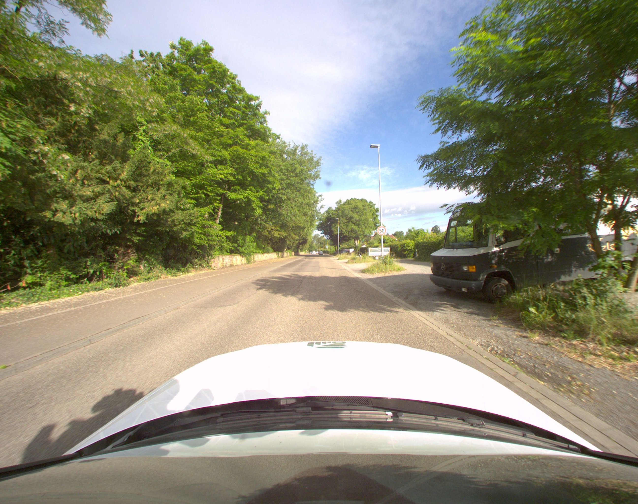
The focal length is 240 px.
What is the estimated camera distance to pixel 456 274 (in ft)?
20.3

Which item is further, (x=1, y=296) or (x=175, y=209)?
(x=175, y=209)

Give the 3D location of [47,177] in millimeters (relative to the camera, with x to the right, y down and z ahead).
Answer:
(-7322, -1906, 6330)

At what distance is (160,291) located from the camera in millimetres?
7574

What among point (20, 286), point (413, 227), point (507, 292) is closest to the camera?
point (507, 292)

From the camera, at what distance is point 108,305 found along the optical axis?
5666mm

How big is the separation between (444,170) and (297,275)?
945cm

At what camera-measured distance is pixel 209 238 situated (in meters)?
19.5

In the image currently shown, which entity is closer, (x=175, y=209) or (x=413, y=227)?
(x=175, y=209)

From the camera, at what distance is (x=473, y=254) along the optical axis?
575 cm

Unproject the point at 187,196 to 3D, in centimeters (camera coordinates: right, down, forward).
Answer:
(-832, -326, 1466)

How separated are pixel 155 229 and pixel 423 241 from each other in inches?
795

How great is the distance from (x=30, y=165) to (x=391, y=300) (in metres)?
9.91

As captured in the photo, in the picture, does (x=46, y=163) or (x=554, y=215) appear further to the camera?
(x=46, y=163)

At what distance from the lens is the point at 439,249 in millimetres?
7027

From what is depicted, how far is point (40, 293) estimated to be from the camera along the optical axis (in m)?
6.91

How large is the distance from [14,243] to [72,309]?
463cm

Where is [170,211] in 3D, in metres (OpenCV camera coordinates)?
(-6.96, -1.75, 10.86)

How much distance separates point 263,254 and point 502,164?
35.8 metres

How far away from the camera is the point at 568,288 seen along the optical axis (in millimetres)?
4114

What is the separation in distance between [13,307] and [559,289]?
36.8 ft

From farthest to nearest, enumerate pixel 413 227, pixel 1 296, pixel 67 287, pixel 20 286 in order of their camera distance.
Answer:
1. pixel 413 227
2. pixel 67 287
3. pixel 20 286
4. pixel 1 296

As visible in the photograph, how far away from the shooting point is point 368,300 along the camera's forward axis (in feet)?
21.3
